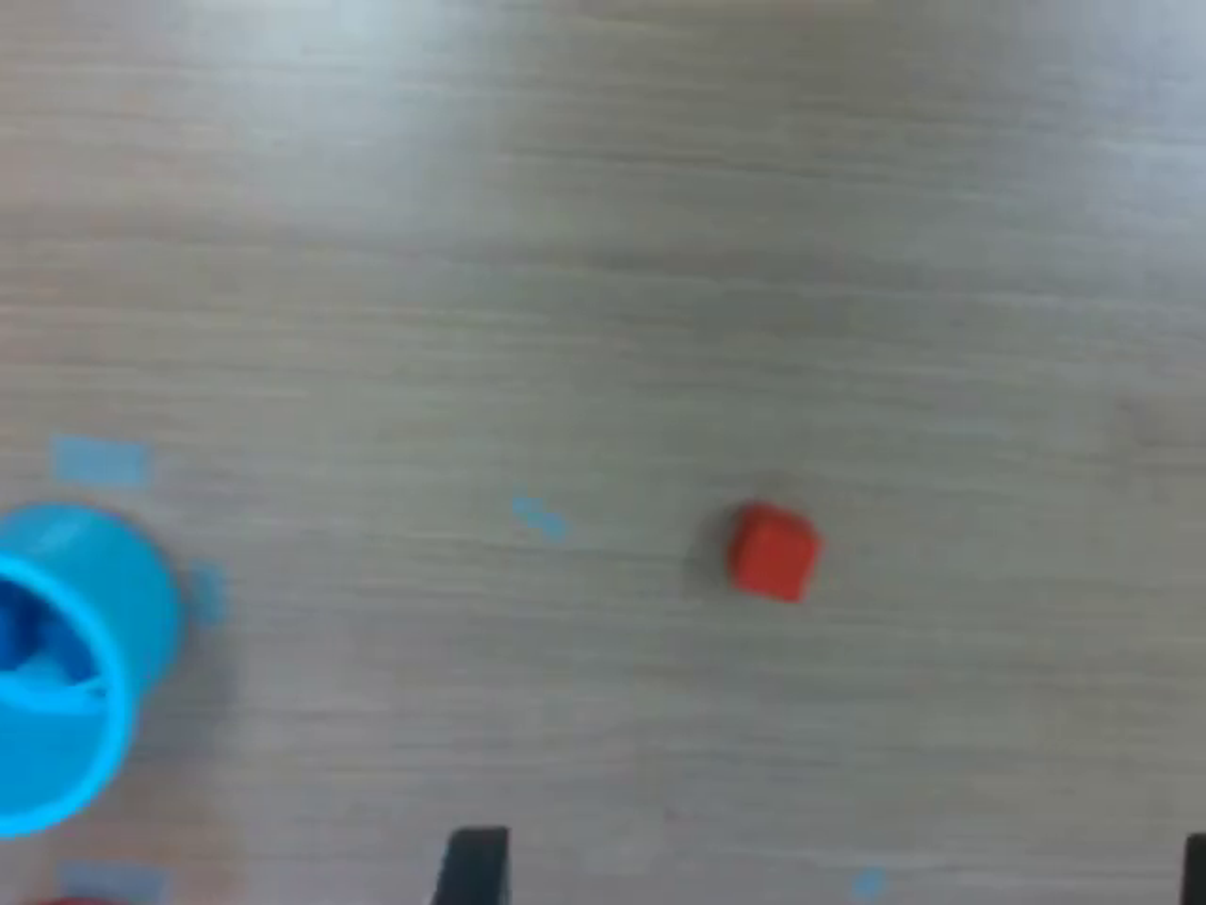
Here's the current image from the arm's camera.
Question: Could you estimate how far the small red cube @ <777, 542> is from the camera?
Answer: The range from the camera to the small red cube @ <777, 542> is 41 cm.

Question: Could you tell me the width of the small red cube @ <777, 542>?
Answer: In reality, the small red cube @ <777, 542> is 3 cm wide.

